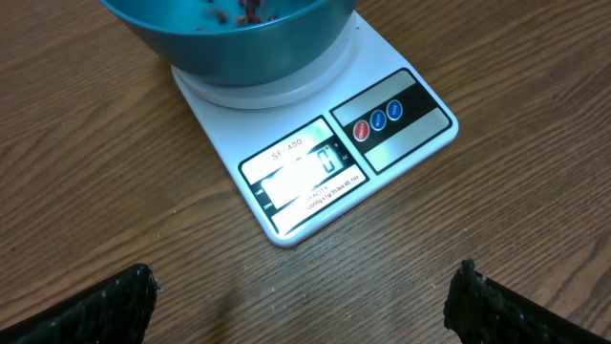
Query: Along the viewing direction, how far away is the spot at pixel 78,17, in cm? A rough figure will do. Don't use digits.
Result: thirty centimetres
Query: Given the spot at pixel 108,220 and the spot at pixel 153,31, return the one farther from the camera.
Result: the spot at pixel 108,220
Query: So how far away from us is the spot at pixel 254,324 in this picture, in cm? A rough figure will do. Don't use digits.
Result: eighteen centimetres
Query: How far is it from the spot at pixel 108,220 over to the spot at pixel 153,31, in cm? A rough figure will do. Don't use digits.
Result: fourteen centimetres
